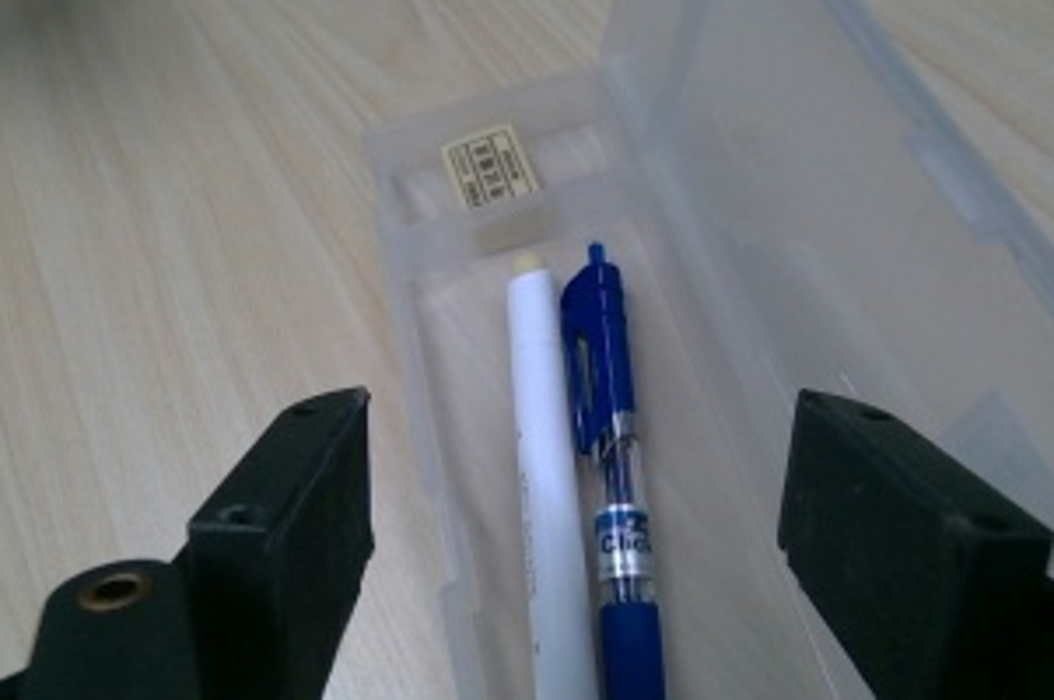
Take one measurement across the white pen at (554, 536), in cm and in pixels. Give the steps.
Real size ≈ 1.2 cm
Edges: (526, 539), (582, 534)
Apparent size = √((582 - 526)² + (539 - 534)²) = 56 px
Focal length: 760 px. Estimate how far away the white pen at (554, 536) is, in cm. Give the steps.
Depth = focal length × real size / apparent size = 760 × 1.2 / 56 = 16.3 cm
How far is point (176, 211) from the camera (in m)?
0.245
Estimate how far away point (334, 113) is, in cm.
25.6
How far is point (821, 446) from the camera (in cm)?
9.1
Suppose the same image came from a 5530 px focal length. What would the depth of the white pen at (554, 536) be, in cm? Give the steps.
Depth = focal length × real size / apparent size = 5530 × 1.2 / 56 = 118.5 cm
